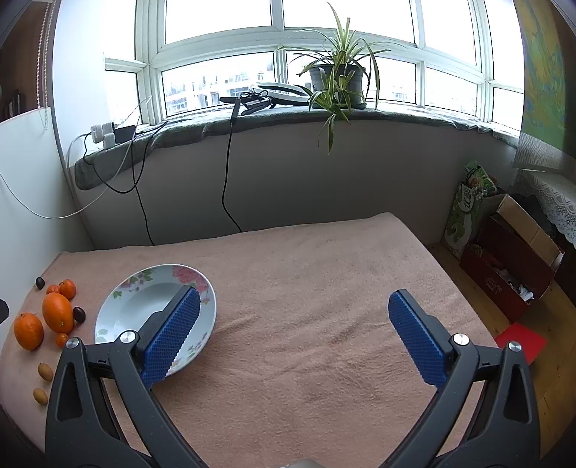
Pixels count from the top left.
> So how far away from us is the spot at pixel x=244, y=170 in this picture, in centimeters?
47.4
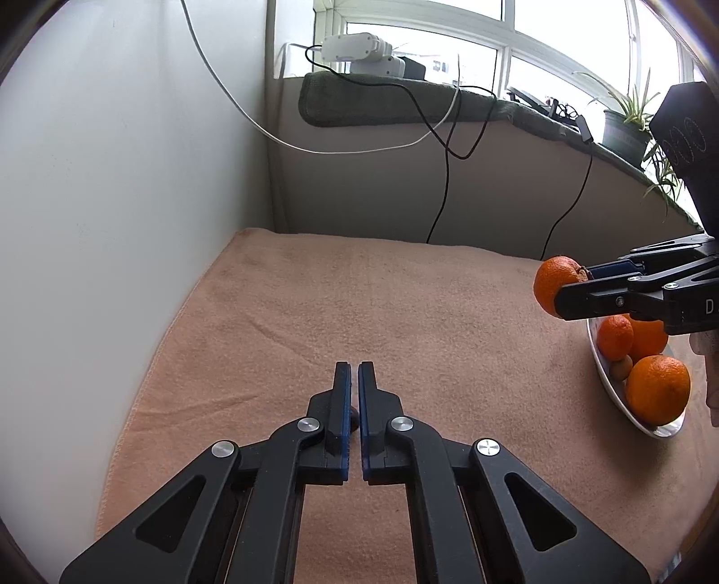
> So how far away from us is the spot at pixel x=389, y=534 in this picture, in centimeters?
10.3
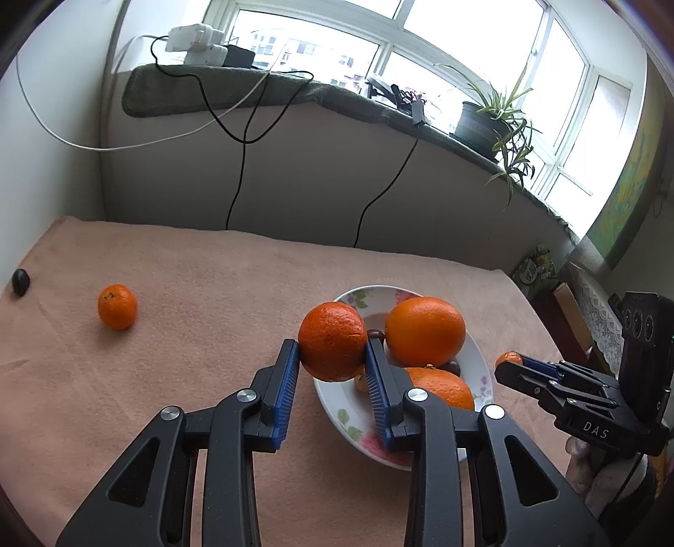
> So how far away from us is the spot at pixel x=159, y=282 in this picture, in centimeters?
20.5
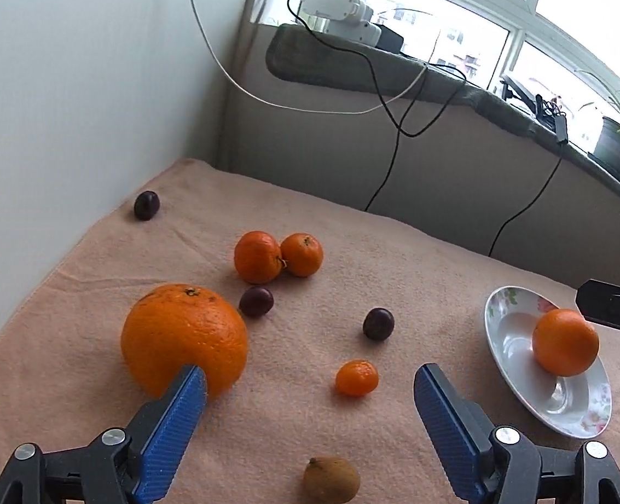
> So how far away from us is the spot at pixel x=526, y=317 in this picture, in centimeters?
29.4
